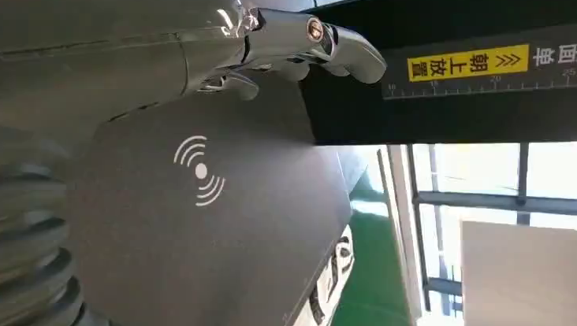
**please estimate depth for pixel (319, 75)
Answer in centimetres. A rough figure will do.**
39 cm

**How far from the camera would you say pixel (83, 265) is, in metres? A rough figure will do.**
0.20 m

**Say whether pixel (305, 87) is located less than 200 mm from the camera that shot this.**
nope

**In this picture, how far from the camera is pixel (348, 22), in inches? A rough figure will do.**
14 in

